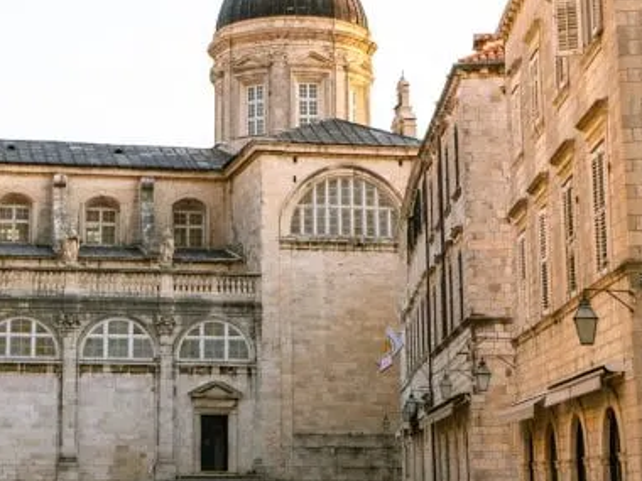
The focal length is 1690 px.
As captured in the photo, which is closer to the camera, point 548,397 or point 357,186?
point 548,397

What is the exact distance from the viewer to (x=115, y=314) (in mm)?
63794

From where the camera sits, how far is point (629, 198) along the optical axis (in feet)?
74.7

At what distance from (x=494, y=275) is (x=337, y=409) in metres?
25.6

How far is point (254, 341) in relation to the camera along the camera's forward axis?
2563 inches

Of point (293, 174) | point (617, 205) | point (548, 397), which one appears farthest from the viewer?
point (293, 174)

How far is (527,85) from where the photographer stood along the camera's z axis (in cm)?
3146

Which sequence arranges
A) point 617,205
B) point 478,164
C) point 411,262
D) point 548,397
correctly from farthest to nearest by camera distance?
point 411,262, point 478,164, point 548,397, point 617,205

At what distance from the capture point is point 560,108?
27.9 meters

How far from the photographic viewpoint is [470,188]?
4038cm

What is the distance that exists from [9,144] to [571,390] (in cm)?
5081

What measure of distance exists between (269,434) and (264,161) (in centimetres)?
1085

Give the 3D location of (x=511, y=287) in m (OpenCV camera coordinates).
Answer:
(4.32, 1.06, 39.19)

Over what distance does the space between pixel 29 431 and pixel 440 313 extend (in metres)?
21.1

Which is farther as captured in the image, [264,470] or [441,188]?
[264,470]

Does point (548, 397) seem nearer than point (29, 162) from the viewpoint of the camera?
Yes

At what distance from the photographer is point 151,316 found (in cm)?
6410

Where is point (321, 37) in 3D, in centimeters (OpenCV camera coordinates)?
(4, -922, 7675)

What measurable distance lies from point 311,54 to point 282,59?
1.36 meters

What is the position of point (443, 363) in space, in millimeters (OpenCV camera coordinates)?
(3263, 3284, 46063)

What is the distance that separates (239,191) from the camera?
7071 centimetres

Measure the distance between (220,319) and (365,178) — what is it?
8466mm

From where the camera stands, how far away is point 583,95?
25628 mm
